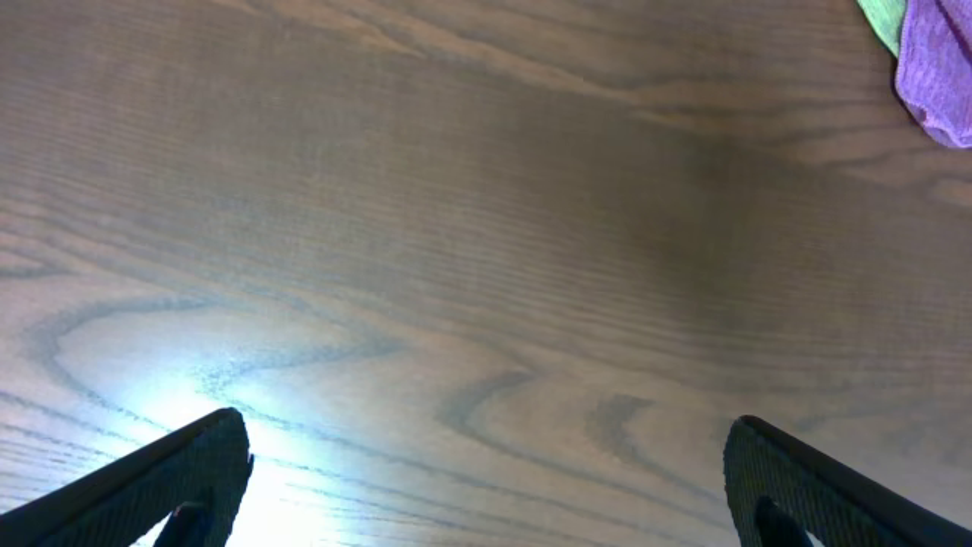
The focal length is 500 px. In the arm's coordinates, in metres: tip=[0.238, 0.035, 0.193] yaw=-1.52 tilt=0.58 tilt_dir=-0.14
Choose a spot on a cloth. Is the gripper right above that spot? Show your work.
Cloth: pixel (933, 81)
Spot straight below the gripper: (441, 376)
Gap right in the picture ≈ 0.335 m
Gap up in the picture ≈ 0.200 m
Picture right, in the arm's axes = (cos(yaw), sin(yaw)) = (cos(-1.52), sin(-1.52)) = (0.051, -0.999)
Picture up, in the arm's axes = (-sin(yaw), cos(yaw)) = (0.999, 0.051)
Move = gap right · picture right + gap up · picture up = 0.335 · (0.051, -0.999) + 0.200 · (0.999, 0.051) = (0.217, -0.324) m
New position = tip + move = (0.238, 0.035) + (0.217, -0.324) = (0.455, -0.289) m
Length of the move = √(0.217² + (-0.324)²) = 0.390 m
Lined up (within 0.02 m)? 0.390 ≥ 0.02, so no
